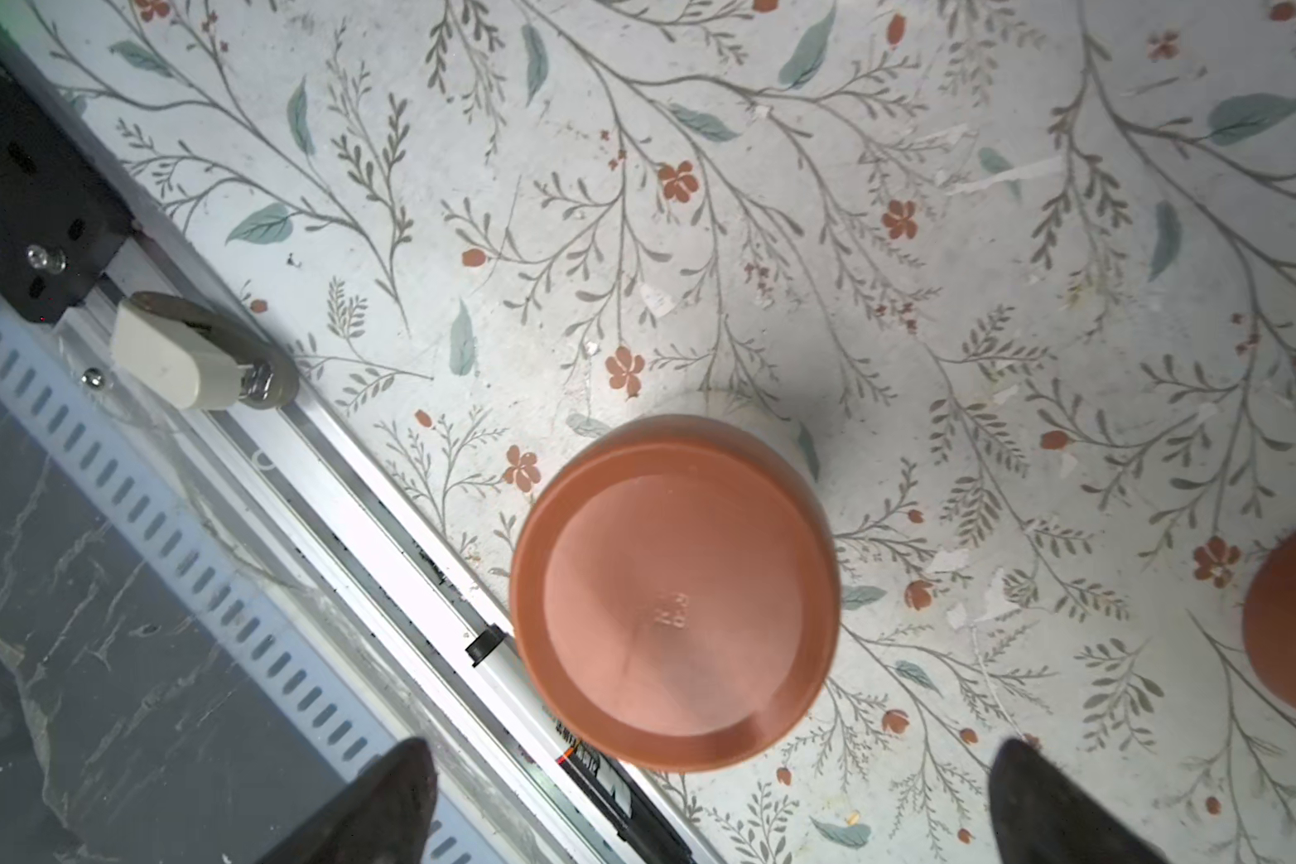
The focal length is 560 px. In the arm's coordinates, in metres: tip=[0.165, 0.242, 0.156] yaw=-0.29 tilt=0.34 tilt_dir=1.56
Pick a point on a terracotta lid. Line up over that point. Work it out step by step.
Terracotta lid: pixel (672, 572)
Spot straight below the gripper: (735, 668)
Error right in the image ≈ -0.015 m
Error up in the image ≈ 0.021 m
Image right, in the arm's axes = (cos(yaw), sin(yaw)) = (cos(-0.29), sin(-0.29)) = (0.958, -0.286)
Image up, in the arm's axes = (-sin(yaw), cos(yaw)) = (0.286, 0.958)
Move = error right × image right + error up × image up = -0.015 × (0.958, -0.286) + 0.021 × (0.286, 0.958) = (-0.008, 0.024) m
Target = tip + move = (0.165, 0.242) + (-0.008, 0.024) = (0.157, 0.266) m
Distance to move = √((-0.008)² + 0.024²) = 0.025 m
Lined up already (within 0.02 m)? 0.025 ≥ 0.02, so no
